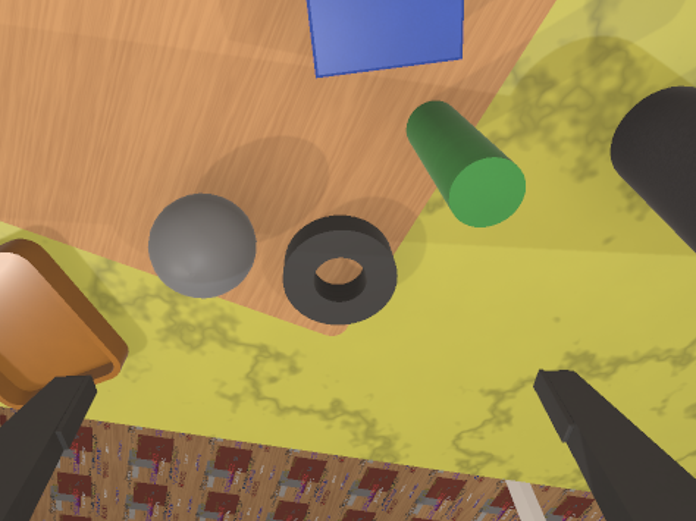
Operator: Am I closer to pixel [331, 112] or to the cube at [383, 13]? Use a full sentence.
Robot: For pixel [331, 112] versus the cube at [383, 13], the item nearer the tool tip is the cube at [383, 13].
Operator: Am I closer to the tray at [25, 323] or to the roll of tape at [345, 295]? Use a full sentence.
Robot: For the tray at [25, 323] versus the roll of tape at [345, 295], the item nearer the tool tip is the roll of tape.
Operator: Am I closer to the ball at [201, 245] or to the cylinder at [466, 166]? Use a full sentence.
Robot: For the ball at [201, 245] versus the cylinder at [466, 166], the item nearer the tool tip is the cylinder.
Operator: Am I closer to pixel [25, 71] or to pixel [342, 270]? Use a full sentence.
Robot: For pixel [25, 71] versus pixel [342, 270], the item nearer the tool tip is pixel [342, 270].
